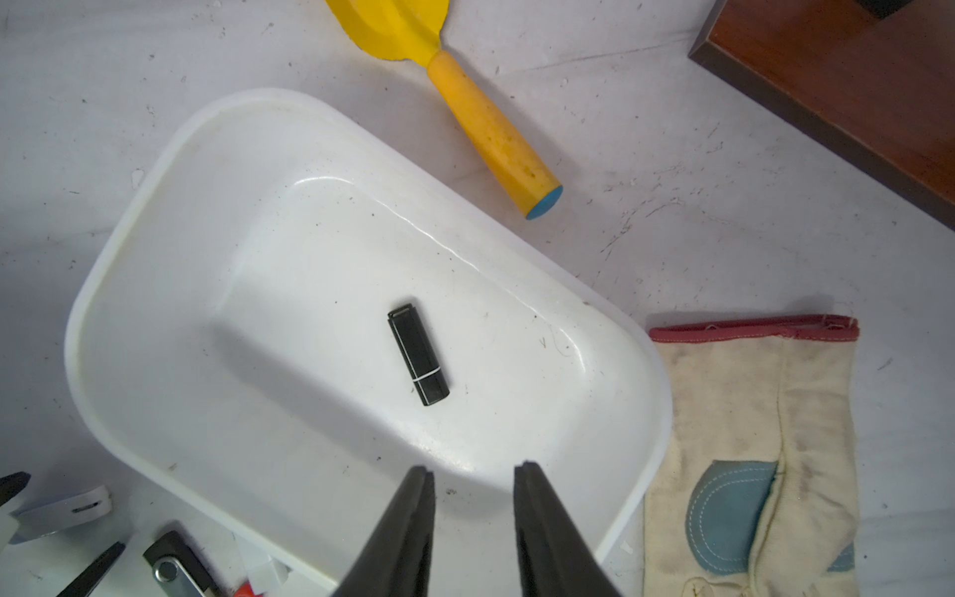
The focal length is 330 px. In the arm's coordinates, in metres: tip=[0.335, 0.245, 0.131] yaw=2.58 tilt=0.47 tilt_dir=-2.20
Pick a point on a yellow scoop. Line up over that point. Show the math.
Yellow scoop: pixel (393, 28)
Going straight down, the gripper lands at: (467, 382)
Error right in the image ≈ -0.045 m
Error up in the image ≈ 0.194 m
Image right, in the arm's axes = (cos(yaw), sin(yaw)) = (cos(2.58), sin(2.58)) = (-0.846, 0.533)
Image up, in the arm's axes = (-sin(yaw), cos(yaw)) = (-0.533, -0.846)
Move = error right · image right + error up · image up = -0.045 · (-0.846, 0.533) + 0.194 · (-0.533, -0.846) = (-0.065, -0.188) m
Target = tip + move = (0.335, 0.245) + (-0.065, -0.188) = (0.270, 0.057) m
Distance to move = √((-0.065)² + (-0.188)²) = 0.199 m
Lined up before moving (within 0.02 m)? 0.199 ≥ 0.02, so no
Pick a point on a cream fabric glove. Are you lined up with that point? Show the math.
Cream fabric glove: pixel (751, 515)
Going straight down, the gripper lands at: (467, 382)
Error right in the image ≈ 0.182 m
Error up in the image ≈ -0.077 m
Image right, in the arm's axes = (cos(yaw), sin(yaw)) = (cos(2.58), sin(2.58)) = (-0.846, 0.533)
Image up, in the arm's axes = (-sin(yaw), cos(yaw)) = (-0.533, -0.846)
Move = error right · image right + error up · image up = 0.182 · (-0.846, 0.533) + (-0.077) · (-0.533, -0.846) = (-0.113, 0.162) m
Target = tip + move = (0.335, 0.245) + (-0.113, 0.162) = (0.222, 0.407) m
Distance to move = √((-0.113)² + 0.162²) = 0.198 m
Lined up (within 0.02 m)? 0.198 ≥ 0.02, so no
